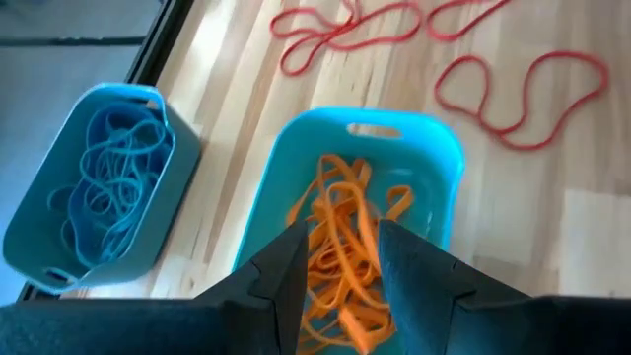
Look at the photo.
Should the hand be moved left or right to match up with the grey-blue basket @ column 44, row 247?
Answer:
Left
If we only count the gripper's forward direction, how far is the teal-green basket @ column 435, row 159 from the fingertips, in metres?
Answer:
0.080 metres
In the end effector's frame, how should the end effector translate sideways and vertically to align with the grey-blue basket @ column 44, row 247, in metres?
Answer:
0.224 metres to the left, 0.079 metres down
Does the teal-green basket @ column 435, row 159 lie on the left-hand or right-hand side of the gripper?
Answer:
Right
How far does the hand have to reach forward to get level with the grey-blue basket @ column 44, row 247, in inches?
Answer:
4.6 inches
